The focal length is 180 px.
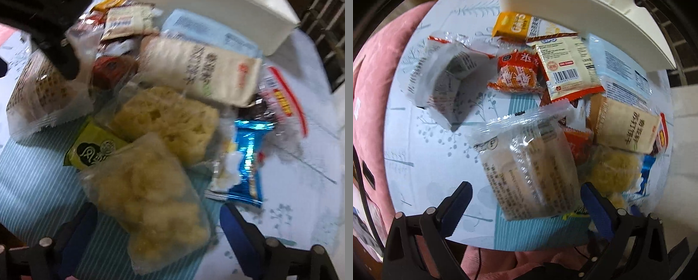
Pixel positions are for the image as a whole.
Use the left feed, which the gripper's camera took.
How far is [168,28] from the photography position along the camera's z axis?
21.2 cm

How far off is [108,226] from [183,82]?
5.78 inches

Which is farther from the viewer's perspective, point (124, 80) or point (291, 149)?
point (291, 149)

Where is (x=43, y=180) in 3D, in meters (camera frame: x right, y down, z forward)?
(-0.128, 0.038, 0.146)

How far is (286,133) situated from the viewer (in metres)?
0.212

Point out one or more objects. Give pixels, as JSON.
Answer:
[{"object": "green packet", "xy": [92, 153]}]

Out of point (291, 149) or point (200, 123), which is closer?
point (200, 123)

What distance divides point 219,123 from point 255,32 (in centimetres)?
20.1

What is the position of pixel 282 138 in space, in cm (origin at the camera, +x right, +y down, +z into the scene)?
(14.4, -0.5, 20.8)

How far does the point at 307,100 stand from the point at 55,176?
15.08 inches

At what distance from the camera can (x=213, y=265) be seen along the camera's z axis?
0.464 feet

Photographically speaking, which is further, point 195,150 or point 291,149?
point 291,149

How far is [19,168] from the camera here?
0.144 metres

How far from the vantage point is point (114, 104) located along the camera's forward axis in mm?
159

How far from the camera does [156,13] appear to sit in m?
0.246

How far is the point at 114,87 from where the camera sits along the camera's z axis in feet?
0.532

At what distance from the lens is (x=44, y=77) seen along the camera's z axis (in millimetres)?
121

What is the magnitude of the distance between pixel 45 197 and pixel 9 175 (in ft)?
0.193
